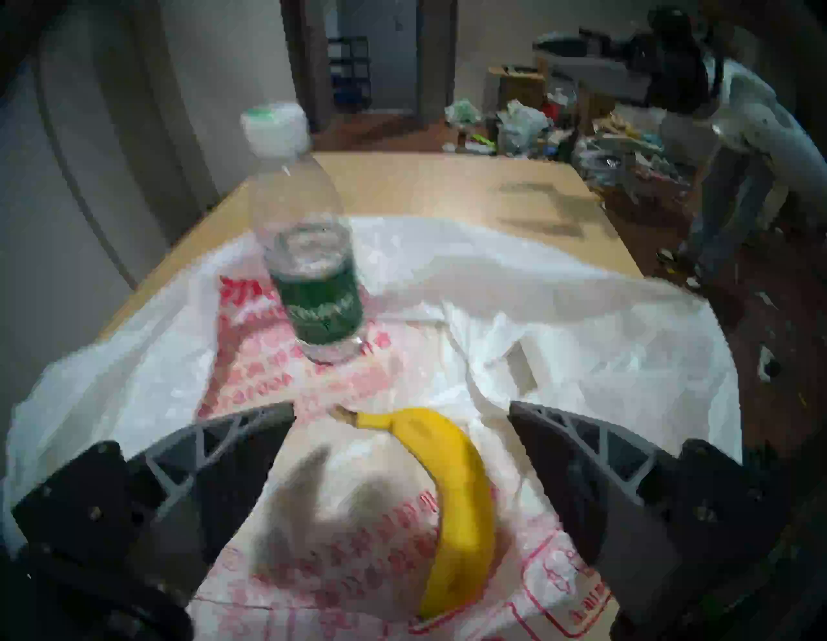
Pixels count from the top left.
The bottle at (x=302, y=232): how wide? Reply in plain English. Maybe 51 millimetres.
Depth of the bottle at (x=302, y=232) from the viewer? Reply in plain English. The bottle at (x=302, y=232) sits about 175 millimetres away.
